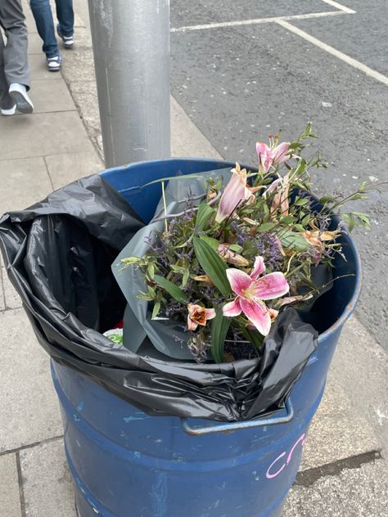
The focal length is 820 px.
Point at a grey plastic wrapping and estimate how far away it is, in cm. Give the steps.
Location: (135, 279)
Edge pixels: (137, 351), (181, 176)
Apparent span = √((181 − 137)² + (351 − 176)²) = 180 px
Real span ≈ 32.0 cm
Distance from the camera = focal length × real span ÷ apparent span = 820 × 32.0 ÷ 180 = 145.8 cm
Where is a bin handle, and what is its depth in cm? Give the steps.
Location: (240, 424)
Edge pixels: (186, 432), (293, 415)
Apparent span = √((293 − 186)² + (432 − 415)²) = 108 px
Real span ≈ 16.7 cm
Distance from the camera = focal length × real span ÷ apparent span = 820 × 16.7 ÷ 108 = 126.8 cm
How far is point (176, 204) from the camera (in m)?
1.626
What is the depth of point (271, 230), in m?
1.423
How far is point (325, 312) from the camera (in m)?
1.585
